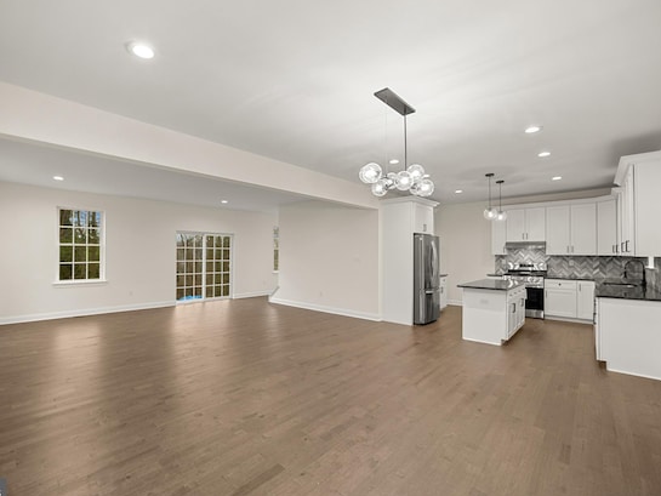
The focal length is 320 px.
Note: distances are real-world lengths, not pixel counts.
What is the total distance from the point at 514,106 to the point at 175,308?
7945 mm

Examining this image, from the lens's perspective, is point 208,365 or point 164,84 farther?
point 208,365

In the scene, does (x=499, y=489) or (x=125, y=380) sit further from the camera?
(x=125, y=380)

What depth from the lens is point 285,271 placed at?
28.6 feet

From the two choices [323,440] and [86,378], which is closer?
[323,440]

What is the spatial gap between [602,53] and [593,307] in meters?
5.88

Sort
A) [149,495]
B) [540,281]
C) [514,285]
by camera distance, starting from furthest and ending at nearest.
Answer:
[540,281] → [514,285] → [149,495]

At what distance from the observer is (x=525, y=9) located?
1.92 metres

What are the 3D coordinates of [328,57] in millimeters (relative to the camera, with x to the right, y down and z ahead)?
(-25, -1359, 2314)

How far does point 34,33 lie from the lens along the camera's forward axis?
195 cm

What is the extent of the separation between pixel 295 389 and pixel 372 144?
305 cm

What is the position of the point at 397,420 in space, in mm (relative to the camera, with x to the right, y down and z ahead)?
(552, 1449, 2786)

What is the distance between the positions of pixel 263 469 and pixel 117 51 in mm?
2997

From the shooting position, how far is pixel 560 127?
377 centimetres

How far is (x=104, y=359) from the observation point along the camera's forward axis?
4.08 m

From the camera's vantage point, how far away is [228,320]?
21.7ft

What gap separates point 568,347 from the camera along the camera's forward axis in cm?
511

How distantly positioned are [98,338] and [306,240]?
4.78 metres

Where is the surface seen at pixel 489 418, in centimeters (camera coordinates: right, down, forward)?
(133, 145, 285)

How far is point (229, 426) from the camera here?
260 cm

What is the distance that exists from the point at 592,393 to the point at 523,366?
77 centimetres

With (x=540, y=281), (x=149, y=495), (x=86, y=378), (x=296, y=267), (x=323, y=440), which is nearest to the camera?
(x=149, y=495)

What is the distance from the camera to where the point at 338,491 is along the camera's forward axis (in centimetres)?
192
